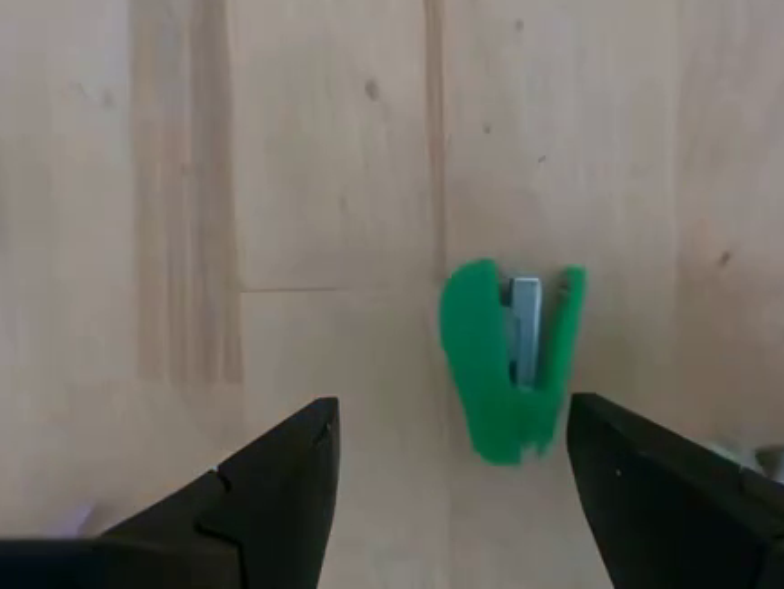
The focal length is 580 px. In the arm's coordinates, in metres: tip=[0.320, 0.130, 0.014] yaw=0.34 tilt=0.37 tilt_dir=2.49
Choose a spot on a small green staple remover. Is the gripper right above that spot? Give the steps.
Small green staple remover: pixel (512, 356)
Going straight down, the gripper lands at: (455, 406)
Offset right in the picture ≈ 0.011 m
Offset up in the picture ≈ 0.010 m
Picture right, in the arm's axes = (cos(yaw), sin(yaw)) = (cos(0.34), sin(0.34)) = (0.943, 0.333)
Picture up, in the arm's axes = (-sin(yaw), cos(yaw)) = (-0.333, 0.943)
Move = offset right · picture right + offset up · picture up = 0.011 · (0.943, 0.333) + 0.010 · (-0.333, 0.943) = (0.007, 0.013) m
Goal = tip + move = (0.320, 0.130) + (0.007, 0.013) = (0.327, 0.143) m
Distance to move = √(0.007² + 0.013²) = 0.015 m
Lined up (within 0.02 m)? 0.015 < 0.02, so yes
